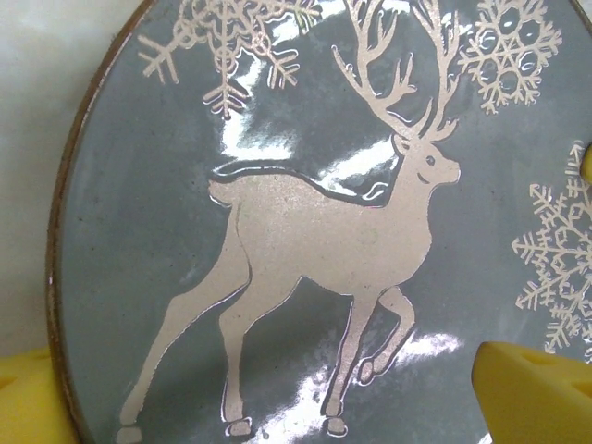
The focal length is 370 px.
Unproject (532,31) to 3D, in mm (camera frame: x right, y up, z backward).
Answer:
(89, 71, -132)

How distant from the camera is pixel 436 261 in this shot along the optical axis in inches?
5.13

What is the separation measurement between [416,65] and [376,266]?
0.222 feet

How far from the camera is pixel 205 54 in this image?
0.089 metres

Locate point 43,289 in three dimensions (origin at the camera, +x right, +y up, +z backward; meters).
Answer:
(-0.066, -0.017, -0.097)

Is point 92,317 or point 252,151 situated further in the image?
point 252,151

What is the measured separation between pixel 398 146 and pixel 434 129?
1.7 centimetres

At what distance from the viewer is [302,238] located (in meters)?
0.106

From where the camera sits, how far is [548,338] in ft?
0.505

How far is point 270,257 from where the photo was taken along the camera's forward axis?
0.101 m

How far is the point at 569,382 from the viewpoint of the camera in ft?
0.228

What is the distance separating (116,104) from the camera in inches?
3.11

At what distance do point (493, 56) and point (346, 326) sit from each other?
10.9cm

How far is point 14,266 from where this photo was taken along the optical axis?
93 mm

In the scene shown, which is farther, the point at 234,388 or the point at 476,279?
the point at 476,279

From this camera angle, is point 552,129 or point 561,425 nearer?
point 561,425

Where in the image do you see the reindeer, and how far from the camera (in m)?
(305, 251), 0.107 m

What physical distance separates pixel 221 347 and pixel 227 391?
0.042ft
